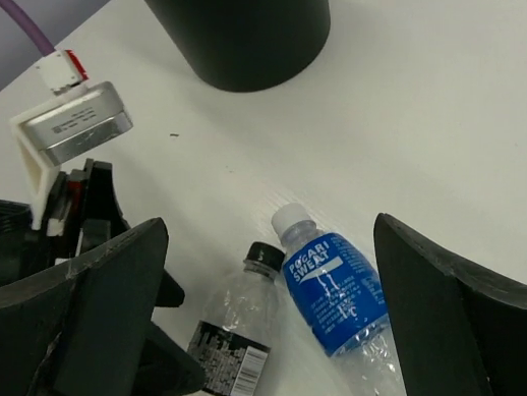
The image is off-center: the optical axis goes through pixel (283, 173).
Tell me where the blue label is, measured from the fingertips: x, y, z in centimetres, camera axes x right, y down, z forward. (3.9, 5.6, 11.7)
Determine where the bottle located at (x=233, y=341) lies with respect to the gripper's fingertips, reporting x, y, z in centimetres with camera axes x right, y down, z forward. (-2.9, 9.5, 12.4)
